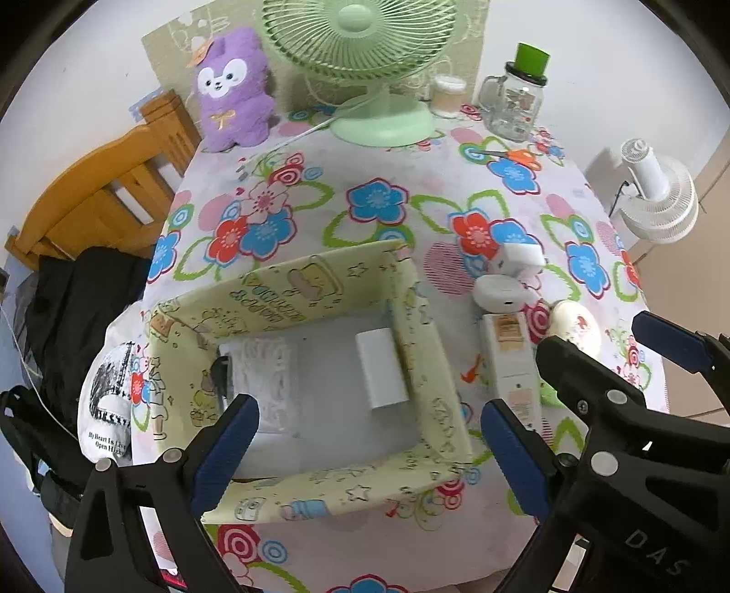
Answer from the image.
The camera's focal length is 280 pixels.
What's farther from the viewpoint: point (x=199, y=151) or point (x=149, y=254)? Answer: Between point (x=199, y=151) and point (x=149, y=254), the more distant from the lens is point (x=149, y=254).
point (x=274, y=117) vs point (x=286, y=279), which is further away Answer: In this photo, of point (x=274, y=117) and point (x=286, y=279), the more distant one is point (x=274, y=117).
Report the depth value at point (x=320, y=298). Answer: The z-distance from the camera to point (x=320, y=298) is 21.1cm.
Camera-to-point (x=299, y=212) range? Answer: The estimated depth of point (x=299, y=212) from the camera is 31.3cm.
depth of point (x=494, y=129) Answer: The picture puts point (x=494, y=129) at a depth of 36.9cm.
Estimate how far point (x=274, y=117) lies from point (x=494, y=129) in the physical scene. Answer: A string stretched from point (x=494, y=129) to point (x=274, y=117) would measure 40.4cm.
